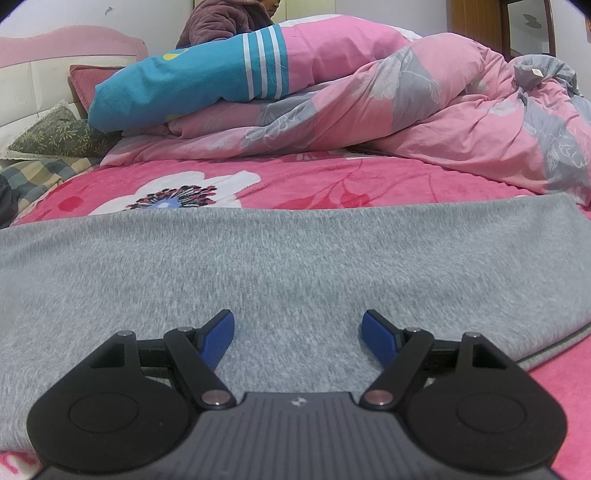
how far is the grey garment @ (259, 266) from the pink floral bedspread @ (296, 185) in real life
19.9 cm
What distance separates the grey garment @ (259, 266) from the camera?
19.6 cm
please estimate depth for the pink floral bedspread @ (296, 185)
36.6 cm
Quick one: depth of the bunched duvet @ (425, 111)?
46.1 cm
Along the viewing direction, how far away is the spot at (218, 239)?
22.2 cm
